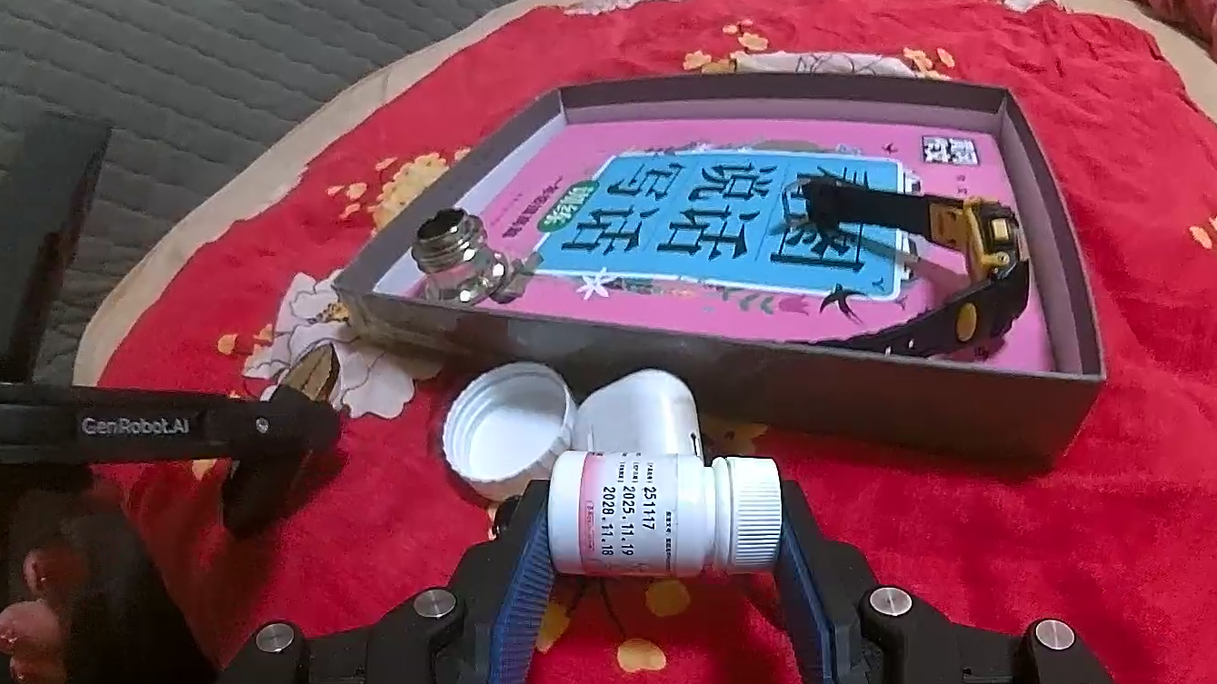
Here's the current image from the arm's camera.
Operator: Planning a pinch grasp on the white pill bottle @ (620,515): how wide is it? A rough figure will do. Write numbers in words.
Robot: Twenty-four millimetres.
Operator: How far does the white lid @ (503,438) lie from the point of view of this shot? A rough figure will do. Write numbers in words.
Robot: One hundred ninety-three millimetres.
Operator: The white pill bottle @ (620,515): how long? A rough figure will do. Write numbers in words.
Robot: Forty-five millimetres.
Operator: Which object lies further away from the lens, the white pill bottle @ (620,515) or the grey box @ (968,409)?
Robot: The grey box.
